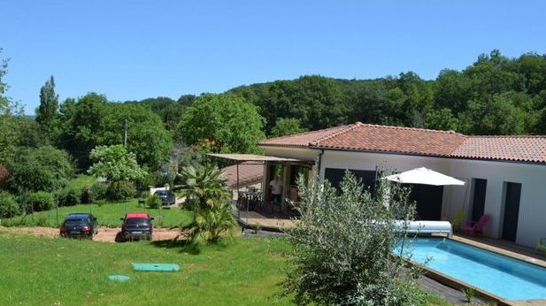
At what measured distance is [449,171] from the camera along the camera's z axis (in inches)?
937

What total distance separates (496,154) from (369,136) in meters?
5.86

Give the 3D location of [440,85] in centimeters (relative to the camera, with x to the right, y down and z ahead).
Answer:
(2561, -1038, 7566)

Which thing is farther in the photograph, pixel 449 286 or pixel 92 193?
pixel 92 193

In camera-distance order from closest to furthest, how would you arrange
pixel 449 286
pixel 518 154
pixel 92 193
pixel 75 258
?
1. pixel 449 286
2. pixel 75 258
3. pixel 518 154
4. pixel 92 193

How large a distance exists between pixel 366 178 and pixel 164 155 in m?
41.3

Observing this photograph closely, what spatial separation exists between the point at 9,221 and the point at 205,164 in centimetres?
1704

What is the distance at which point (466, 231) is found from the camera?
21.1 metres

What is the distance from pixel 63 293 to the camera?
10878 mm

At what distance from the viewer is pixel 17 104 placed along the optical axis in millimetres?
26521

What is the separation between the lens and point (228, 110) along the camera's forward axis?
55701mm

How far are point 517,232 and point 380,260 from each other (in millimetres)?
16326

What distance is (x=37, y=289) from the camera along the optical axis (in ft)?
36.8

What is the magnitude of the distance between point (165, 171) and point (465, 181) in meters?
37.5

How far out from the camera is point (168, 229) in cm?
2579

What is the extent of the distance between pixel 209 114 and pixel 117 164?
45.1 feet

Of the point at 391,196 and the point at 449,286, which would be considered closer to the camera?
the point at 391,196

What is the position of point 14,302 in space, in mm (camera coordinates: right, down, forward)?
(-5347, 3104, 9871)

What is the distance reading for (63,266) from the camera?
14.2 m

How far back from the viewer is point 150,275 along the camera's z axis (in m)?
13.1

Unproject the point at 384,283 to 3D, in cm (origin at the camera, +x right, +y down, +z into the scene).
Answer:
(116, 136, 511)

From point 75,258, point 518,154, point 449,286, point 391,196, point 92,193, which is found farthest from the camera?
point 92,193
